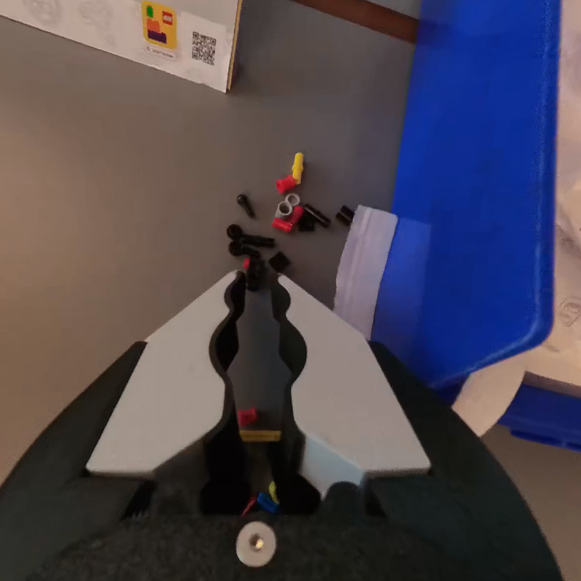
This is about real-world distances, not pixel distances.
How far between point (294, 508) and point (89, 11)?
250mm

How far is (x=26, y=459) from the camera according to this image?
58mm

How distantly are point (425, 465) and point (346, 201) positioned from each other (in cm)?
14.9

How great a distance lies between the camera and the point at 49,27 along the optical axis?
17.2 cm

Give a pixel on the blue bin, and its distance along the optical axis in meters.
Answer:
(469, 170), 0.113 meters

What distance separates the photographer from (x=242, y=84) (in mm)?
193

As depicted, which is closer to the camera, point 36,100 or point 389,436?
point 389,436

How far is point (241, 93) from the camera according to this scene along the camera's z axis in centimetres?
19.2

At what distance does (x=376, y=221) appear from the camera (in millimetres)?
170

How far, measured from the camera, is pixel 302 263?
0.174 meters

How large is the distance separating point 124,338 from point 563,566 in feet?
0.760

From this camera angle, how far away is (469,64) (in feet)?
0.444

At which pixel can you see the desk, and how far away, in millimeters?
(35, 214), 149 millimeters

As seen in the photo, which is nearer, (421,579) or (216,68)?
(421,579)

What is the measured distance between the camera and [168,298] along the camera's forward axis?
0.153m

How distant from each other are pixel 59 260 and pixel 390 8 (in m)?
0.251

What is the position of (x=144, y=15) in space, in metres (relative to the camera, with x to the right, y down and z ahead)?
(-0.071, -0.131, 0.165)

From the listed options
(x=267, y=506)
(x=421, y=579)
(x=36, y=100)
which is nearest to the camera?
(x=421, y=579)

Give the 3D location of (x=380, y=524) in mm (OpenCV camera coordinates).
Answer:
(14, 36, 51)
